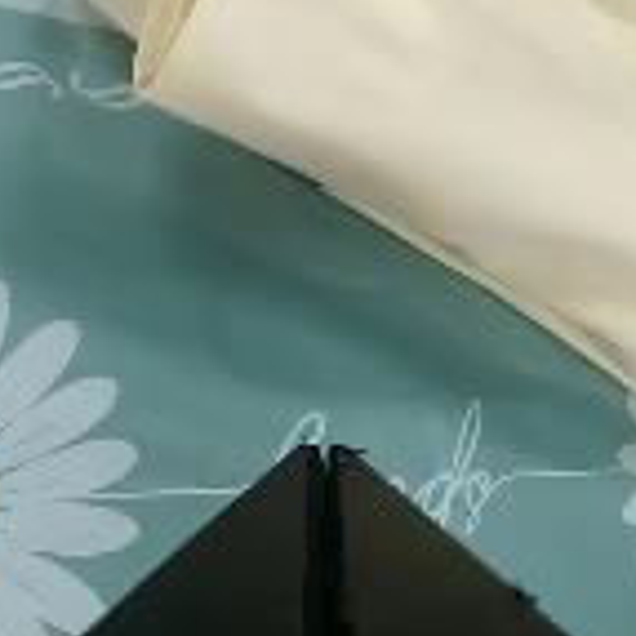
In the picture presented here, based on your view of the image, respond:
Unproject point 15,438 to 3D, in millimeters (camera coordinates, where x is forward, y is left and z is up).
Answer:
(287, 81, -32)

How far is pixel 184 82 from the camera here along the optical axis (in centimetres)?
26.0

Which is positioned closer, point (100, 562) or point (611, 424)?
point (100, 562)

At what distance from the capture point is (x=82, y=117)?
0.307m

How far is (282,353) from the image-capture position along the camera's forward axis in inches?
13.13

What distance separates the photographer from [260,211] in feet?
1.099

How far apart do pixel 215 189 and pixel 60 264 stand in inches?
2.17

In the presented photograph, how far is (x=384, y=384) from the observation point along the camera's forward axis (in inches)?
13.88

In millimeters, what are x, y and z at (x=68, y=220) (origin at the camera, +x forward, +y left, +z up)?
(302, 70, 28)

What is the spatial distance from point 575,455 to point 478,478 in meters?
0.048

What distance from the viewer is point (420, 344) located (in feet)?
1.188

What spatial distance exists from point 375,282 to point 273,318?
0.041 meters

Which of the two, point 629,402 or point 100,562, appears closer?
point 100,562

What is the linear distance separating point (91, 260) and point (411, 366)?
0.377ft

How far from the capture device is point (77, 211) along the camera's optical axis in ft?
0.996

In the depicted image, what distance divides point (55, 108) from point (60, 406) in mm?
84

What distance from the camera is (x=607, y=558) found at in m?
0.398

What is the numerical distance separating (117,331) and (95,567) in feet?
0.216

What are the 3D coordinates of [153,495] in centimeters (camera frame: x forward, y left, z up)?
(30.6, 4.7, -5.1)

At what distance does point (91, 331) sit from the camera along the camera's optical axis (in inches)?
11.88
